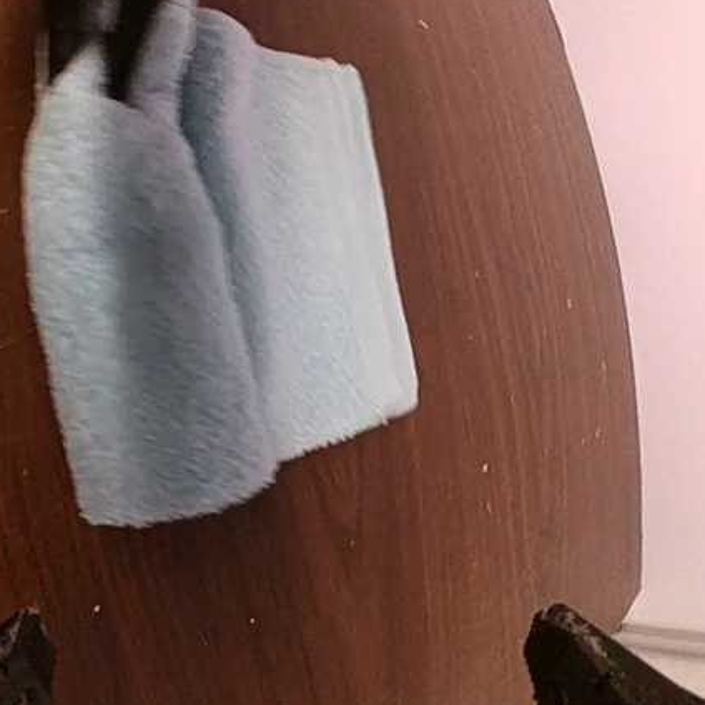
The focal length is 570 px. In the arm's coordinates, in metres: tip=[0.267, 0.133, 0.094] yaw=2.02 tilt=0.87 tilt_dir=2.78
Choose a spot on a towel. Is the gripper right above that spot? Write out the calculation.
Towel: pixel (218, 303)
Spot straight below the gripper: (108, 563)
Offset right in the picture ≈ 0.011 m
Offset up in the picture ≈ 0.072 m
Picture right, in the arm's axes = (cos(yaw), sin(yaw)) = (cos(2.02), sin(2.02)) = (-0.434, 0.901)
Picture up, in the arm's axes = (-sin(yaw), cos(yaw)) = (-0.901, -0.434)
Move = offset right * picture right + offset up * picture up = 0.011 * (-0.434, 0.901) + 0.072 * (-0.901, -0.434) = (-0.070, -0.021) m
Goal = tip + move = (0.267, 0.133) + (-0.070, -0.021) = (0.197, 0.112) m
Distance to move = sqrt((-0.070)^2 + (-0.021)^2) = 0.073 m
Lined up (within 0.02 m)? 0.073 >= 0.02, so no
